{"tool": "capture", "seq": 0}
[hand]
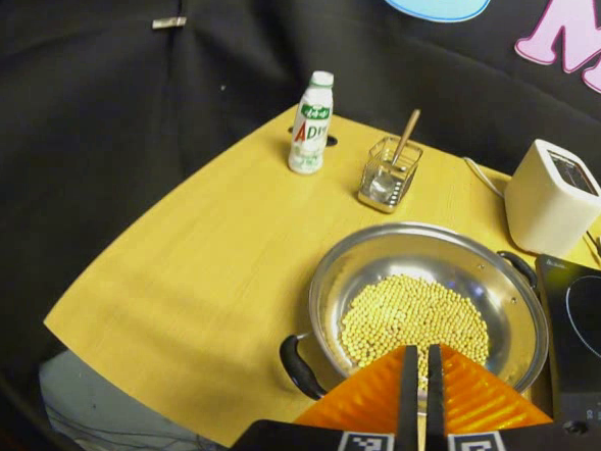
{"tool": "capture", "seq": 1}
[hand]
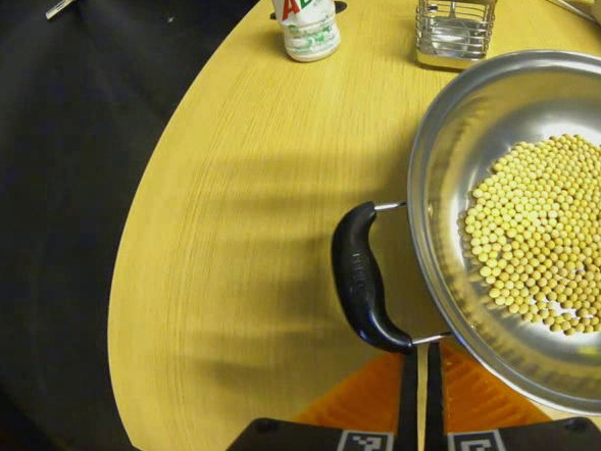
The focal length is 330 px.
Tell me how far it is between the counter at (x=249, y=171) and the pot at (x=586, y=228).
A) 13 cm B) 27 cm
B
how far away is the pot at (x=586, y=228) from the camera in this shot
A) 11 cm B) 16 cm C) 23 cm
B
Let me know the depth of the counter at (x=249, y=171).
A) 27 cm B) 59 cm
A
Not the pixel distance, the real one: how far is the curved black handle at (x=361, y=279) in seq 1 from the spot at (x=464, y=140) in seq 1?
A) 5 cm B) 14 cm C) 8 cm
B
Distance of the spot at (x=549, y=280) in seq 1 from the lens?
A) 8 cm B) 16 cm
B
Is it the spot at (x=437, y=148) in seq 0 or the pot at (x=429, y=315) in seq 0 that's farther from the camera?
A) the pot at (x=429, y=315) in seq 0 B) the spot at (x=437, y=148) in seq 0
B
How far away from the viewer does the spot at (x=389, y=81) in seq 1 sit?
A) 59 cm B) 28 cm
B
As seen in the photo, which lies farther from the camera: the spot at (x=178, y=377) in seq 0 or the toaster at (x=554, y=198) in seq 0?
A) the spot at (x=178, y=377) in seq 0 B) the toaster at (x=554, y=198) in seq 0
B
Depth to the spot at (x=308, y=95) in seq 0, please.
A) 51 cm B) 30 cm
A
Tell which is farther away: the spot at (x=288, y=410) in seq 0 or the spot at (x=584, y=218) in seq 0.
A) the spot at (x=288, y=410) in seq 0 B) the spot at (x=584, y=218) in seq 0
B
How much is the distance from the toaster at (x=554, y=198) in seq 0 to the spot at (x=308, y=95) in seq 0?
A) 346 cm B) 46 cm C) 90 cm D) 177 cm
B
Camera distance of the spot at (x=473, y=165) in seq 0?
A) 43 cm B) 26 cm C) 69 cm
C
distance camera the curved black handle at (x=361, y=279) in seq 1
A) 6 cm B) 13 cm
B
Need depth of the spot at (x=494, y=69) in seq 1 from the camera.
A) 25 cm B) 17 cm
B
